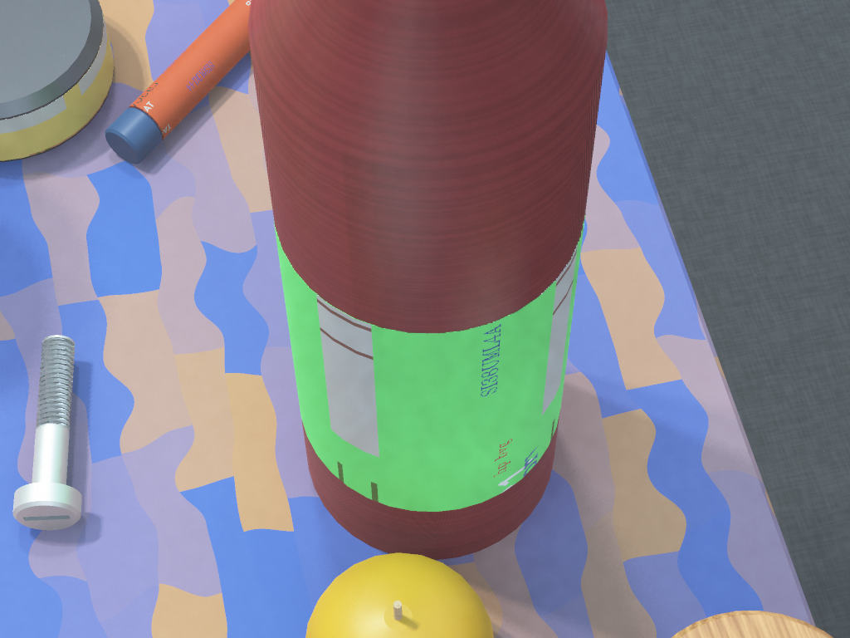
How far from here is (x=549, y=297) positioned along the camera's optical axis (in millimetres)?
500

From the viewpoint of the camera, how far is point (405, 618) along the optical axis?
1.805 ft

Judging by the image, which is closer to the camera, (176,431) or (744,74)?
(176,431)

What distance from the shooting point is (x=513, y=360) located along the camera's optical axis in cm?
51.3

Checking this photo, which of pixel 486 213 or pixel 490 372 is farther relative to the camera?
pixel 490 372

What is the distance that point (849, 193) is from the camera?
65.92 inches

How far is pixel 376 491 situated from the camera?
580mm

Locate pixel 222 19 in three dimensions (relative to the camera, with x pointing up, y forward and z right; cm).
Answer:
(11.9, 71.9, -8.1)

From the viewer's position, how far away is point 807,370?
1.579m

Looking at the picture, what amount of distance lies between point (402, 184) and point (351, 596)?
177 mm

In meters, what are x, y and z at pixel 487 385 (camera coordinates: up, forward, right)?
(-0.019, 0.518, 0.018)

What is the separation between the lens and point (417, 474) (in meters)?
0.562

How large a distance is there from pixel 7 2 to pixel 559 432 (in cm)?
27.2

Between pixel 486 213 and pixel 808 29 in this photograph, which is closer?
pixel 486 213

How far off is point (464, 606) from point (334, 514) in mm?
81

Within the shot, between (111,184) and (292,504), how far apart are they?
0.509ft

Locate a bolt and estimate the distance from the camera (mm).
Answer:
(51,445), 624 mm

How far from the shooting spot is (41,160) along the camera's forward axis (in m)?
0.706
